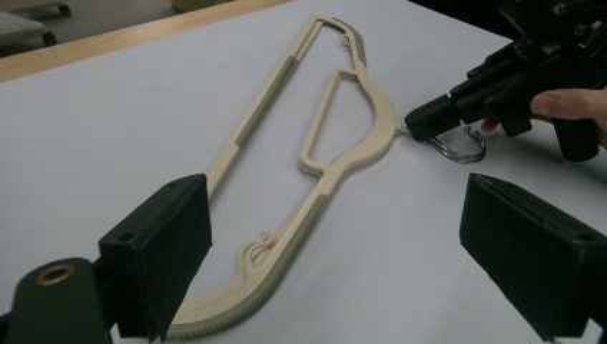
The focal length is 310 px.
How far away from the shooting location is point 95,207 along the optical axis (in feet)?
0.671

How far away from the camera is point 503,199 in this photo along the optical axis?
7.8 cm

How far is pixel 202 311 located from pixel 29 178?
6.45 inches

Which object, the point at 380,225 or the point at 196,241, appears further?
the point at 380,225

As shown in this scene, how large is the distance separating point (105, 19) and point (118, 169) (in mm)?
1944

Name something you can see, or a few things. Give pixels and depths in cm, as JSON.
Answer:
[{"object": "metal hook", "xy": [464, 158], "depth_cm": 26.5}]

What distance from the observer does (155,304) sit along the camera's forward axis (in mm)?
66

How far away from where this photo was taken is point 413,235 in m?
0.211

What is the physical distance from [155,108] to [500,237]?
28.1cm

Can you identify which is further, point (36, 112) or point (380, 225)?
point (36, 112)

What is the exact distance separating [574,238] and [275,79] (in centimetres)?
28.4

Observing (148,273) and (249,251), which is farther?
(249,251)

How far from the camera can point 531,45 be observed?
0.746ft

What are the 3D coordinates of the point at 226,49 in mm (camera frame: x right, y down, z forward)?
(-90, -142, 360)

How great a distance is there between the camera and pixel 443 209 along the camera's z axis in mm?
227

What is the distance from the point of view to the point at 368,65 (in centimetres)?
36.4

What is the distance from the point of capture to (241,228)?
0.203 m

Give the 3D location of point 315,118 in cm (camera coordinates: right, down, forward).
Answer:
(1.0, -4.8, 28.1)
